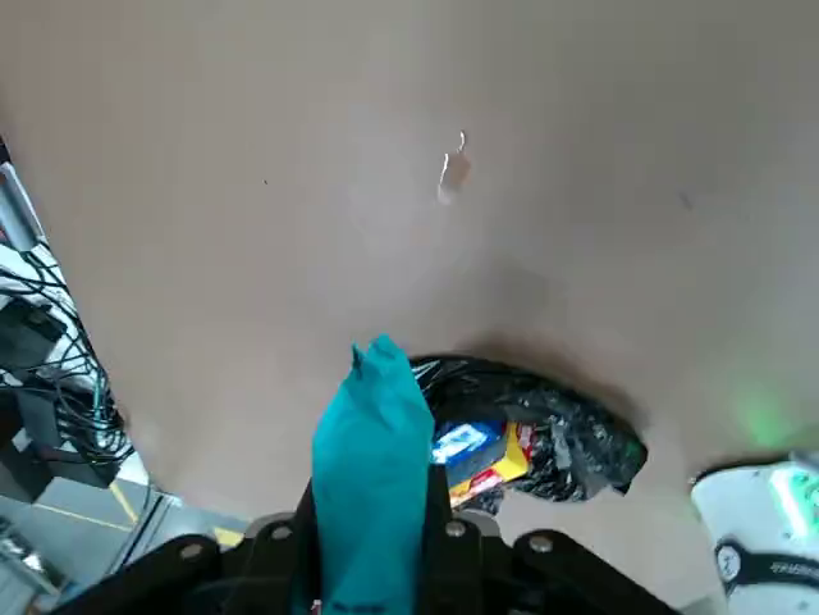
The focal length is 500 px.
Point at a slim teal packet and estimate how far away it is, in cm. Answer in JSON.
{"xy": [374, 434], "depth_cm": 12.5}
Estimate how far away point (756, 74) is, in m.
0.36
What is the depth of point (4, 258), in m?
0.68
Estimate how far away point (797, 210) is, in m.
0.42
